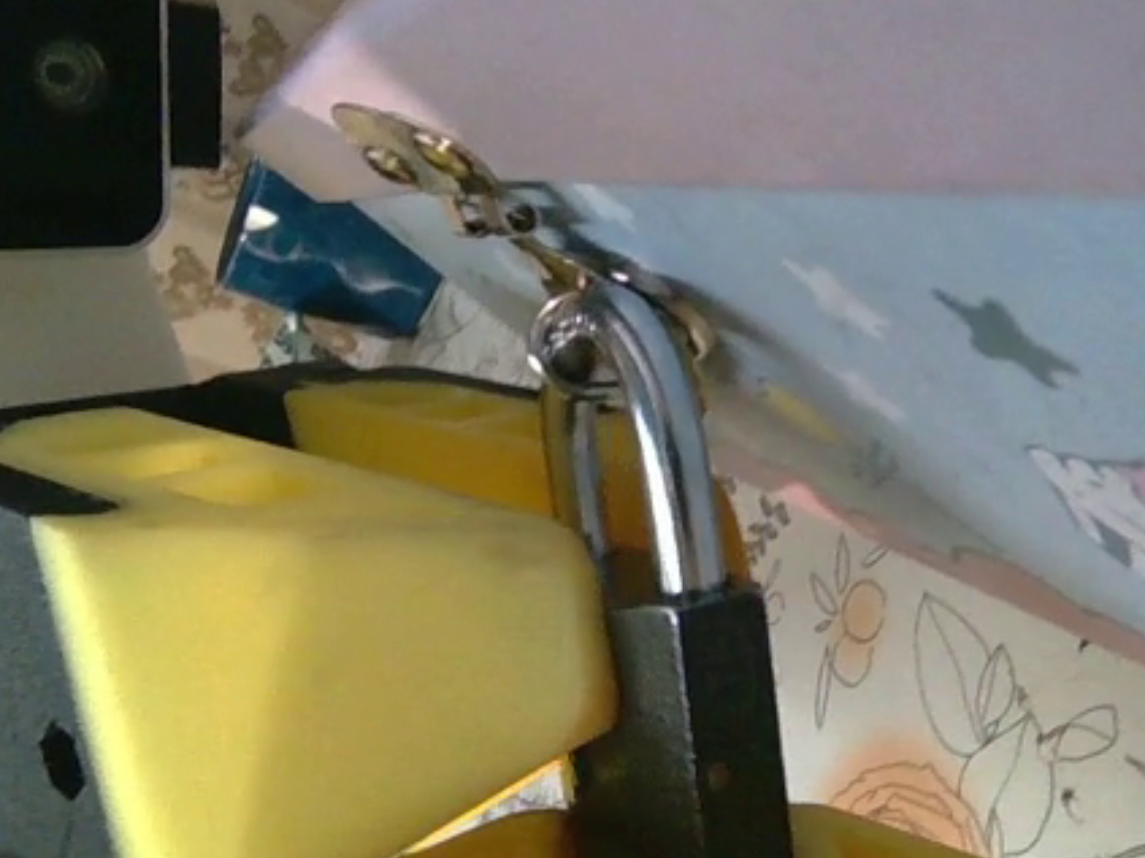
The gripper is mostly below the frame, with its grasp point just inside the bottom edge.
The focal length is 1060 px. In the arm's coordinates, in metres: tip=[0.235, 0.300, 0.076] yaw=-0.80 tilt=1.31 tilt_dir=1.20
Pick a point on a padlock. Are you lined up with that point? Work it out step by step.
Padlock: at (683, 837)
Spot straight below the gripper: (670, 854)
Error right in the image: about 0.017 m
Error up in the image: about -0.004 m
Image right, in the arm's axes = (cos(yaw), sin(yaw)) = (cos(-0.80), sin(-0.80)) = (0.697, -0.717)
Image up, in the arm's axes = (-sin(yaw), cos(yaw)) = (0.717, 0.697)
Move = error right * image right + error up * image up = 0.017 * (0.697, -0.717) + (-0.004) * (0.717, 0.697) = (0.009, -0.015) m
Goal = tip + move = (0.235, 0.300) + (0.009, -0.015) = (0.244, 0.285) m
Length of the move = sqrt(0.009^2 + (-0.015)^2) = 0.017 m
Lined up (within 0.02 m)? 0.017 < 0.02, so yes
